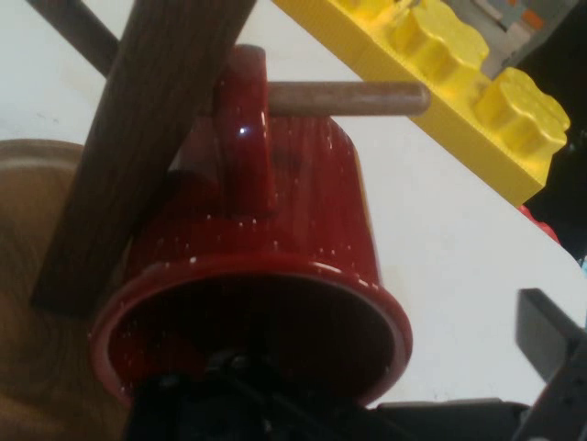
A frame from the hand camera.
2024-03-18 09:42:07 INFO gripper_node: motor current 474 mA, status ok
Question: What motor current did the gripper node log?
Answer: 474 mA

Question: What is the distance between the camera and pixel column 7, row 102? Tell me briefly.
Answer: About 28.5 centimetres.

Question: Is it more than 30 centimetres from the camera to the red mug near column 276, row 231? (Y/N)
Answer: N

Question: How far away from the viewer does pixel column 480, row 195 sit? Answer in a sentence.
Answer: It's roughly 46.8 centimetres from the lens.

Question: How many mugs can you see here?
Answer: Just one

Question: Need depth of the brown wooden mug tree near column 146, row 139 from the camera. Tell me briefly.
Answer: Depth: 14.9 centimetres.

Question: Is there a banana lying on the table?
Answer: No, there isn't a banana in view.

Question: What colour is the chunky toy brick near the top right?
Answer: Bright yellow

